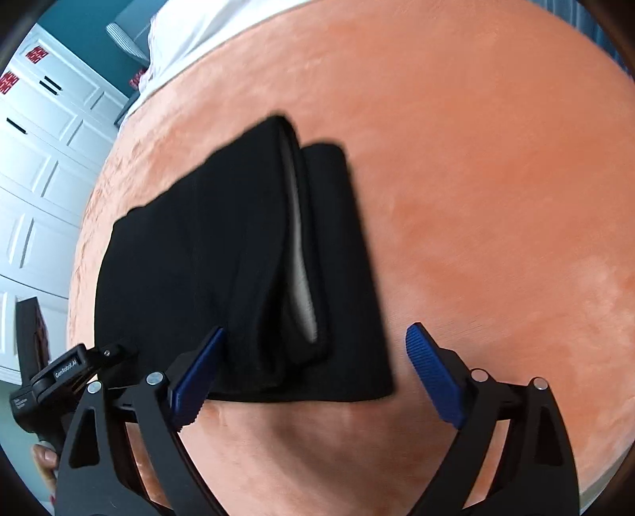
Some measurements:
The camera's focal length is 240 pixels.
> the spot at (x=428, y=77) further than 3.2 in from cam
yes
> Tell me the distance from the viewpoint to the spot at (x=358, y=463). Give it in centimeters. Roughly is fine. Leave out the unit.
11
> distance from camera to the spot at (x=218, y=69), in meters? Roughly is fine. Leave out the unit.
0.40
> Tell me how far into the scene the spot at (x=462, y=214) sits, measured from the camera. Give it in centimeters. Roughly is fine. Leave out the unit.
13
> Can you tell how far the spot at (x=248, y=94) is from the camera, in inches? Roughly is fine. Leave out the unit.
11
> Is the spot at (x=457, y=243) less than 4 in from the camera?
no
